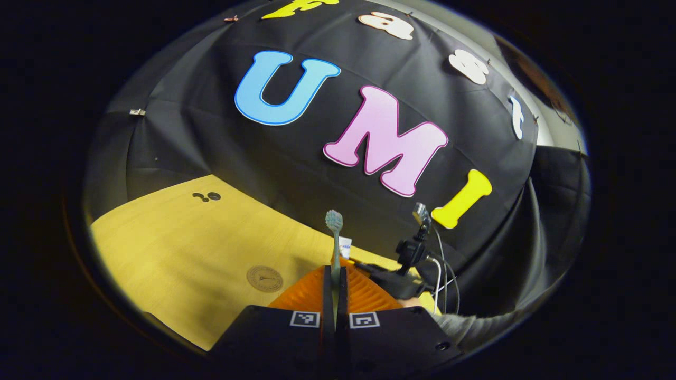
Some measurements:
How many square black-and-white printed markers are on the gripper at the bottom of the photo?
There are two square markers on the gripper.

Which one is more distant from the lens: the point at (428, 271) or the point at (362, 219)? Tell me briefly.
The point at (428, 271) lies farther out.

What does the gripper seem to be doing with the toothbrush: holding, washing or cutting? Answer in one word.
Holding

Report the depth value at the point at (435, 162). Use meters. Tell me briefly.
Approximately 0.522 metres.

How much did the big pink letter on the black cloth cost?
I can't tell the price of the pink letter from a photo.

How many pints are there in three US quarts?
There are six pints in three US quarts.

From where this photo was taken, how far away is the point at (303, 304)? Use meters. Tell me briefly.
That's 0.078 metres.

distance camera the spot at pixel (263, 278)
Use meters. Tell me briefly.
That's 0.343 metres.

